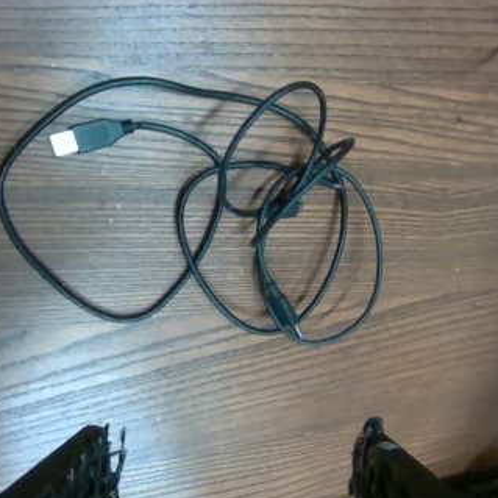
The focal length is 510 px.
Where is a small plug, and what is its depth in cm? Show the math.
Location: (94, 135)
Edge pixels: (51, 146), (132, 126)
Span in the image = √((132 - 51)² + (146 - 126)²) = 83 px
Actual span ≈ 4.8 cm
Depth = focal length × actual span / span in the image = 510 × 4.8 / 83 = 29.5 cm
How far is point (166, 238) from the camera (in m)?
0.337
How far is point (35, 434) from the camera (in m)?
0.350
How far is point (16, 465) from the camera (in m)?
0.353
